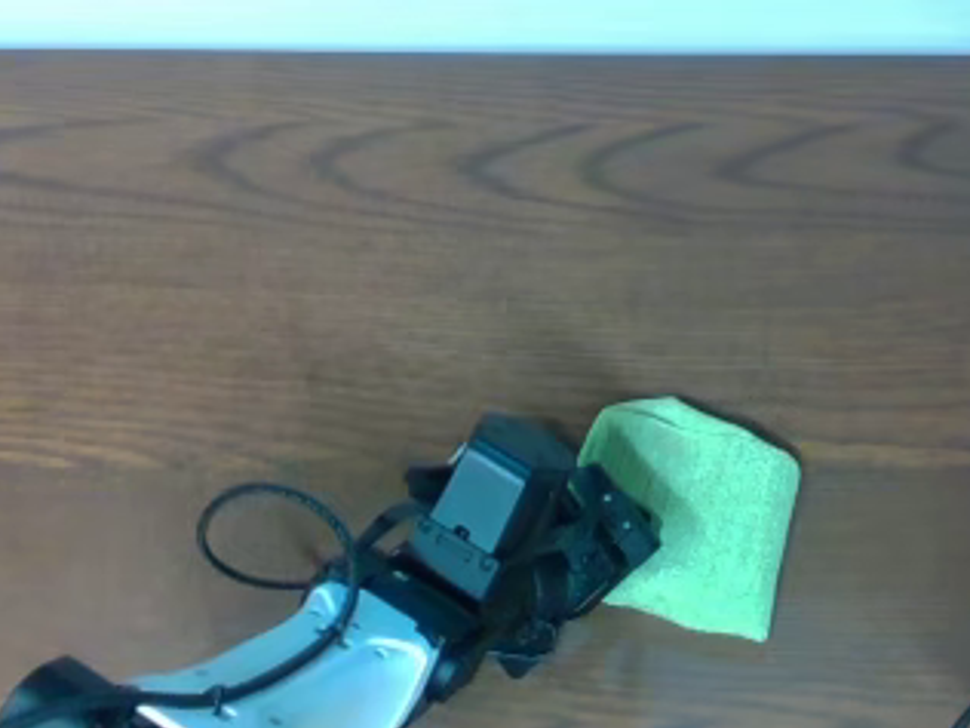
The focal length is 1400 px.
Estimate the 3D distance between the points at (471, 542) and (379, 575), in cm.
5.3
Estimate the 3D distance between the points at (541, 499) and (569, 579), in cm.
10.7
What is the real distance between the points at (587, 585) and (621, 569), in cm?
2.2
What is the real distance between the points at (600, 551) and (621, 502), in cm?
3.4
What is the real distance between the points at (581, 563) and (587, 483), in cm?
5.3
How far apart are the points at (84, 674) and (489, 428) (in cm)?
28.0
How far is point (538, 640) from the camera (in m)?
0.83
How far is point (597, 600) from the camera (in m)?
0.82
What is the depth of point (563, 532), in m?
0.81
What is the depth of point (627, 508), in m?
0.81
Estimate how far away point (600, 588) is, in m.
0.81
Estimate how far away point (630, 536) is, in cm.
81.5
